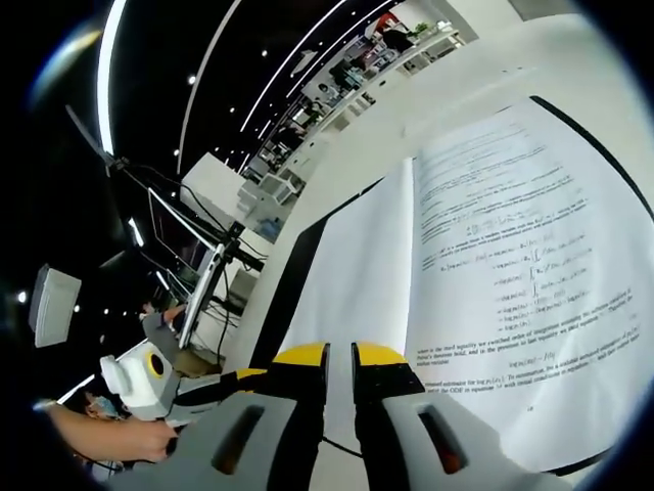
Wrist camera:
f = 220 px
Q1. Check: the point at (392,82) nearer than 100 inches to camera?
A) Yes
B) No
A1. A) Yes

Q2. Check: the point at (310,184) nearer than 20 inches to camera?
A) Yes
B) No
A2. B) No

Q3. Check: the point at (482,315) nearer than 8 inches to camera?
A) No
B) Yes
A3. B) Yes

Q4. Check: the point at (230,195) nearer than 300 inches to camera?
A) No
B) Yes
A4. B) Yes

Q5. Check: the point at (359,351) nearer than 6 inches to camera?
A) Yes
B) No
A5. A) Yes

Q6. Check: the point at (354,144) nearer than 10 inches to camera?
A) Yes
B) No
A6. B) No

